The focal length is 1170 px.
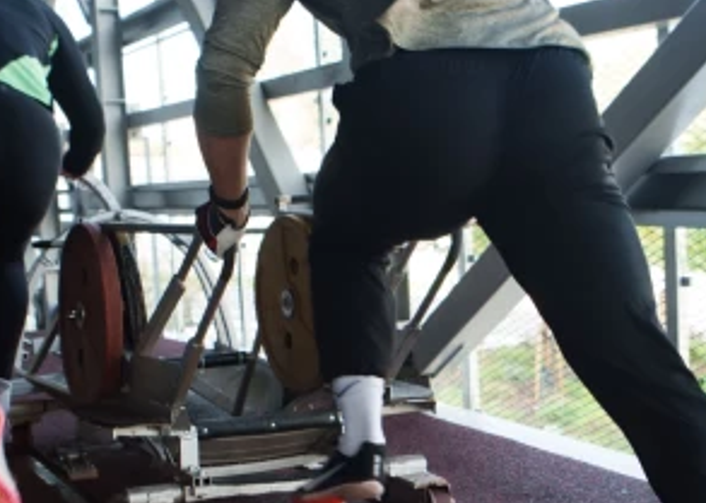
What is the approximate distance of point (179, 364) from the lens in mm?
3149

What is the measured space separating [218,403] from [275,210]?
0.65m

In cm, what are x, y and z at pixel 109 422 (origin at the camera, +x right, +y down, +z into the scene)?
(-65, 46, 310)

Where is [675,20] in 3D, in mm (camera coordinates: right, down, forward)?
(1094, -784, 3996)

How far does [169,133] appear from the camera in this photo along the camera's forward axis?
8889 millimetres

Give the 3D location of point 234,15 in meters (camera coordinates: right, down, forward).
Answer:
(-0.20, -0.39, 1.94)

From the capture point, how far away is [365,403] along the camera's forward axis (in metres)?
2.12

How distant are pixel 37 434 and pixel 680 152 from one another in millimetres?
2518

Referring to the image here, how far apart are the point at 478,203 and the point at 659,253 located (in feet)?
8.34

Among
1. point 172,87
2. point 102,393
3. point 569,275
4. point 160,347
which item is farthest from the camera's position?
point 172,87

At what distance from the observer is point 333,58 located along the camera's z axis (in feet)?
20.9

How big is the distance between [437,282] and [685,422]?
160 centimetres

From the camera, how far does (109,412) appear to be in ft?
10.7

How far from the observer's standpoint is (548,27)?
1843 mm

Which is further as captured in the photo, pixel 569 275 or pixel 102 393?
pixel 102 393

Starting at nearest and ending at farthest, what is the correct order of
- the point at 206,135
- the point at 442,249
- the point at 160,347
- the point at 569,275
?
the point at 569,275, the point at 206,135, the point at 442,249, the point at 160,347

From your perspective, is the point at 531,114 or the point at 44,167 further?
the point at 44,167

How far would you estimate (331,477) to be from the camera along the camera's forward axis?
2.14 metres

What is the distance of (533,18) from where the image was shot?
184 centimetres

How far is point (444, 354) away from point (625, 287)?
2988 millimetres

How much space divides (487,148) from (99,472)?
2.32 meters

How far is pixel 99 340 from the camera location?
335cm

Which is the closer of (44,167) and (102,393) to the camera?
(44,167)
